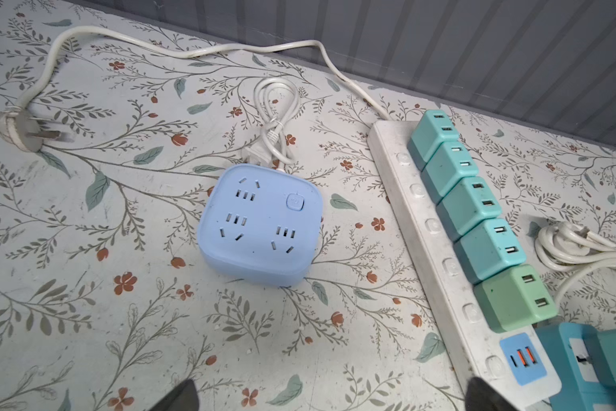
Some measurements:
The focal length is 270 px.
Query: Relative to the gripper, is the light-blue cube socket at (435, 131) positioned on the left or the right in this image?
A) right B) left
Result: A
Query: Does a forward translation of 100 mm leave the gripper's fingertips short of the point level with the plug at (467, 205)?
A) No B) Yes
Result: B
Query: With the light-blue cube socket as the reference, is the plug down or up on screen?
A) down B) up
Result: A
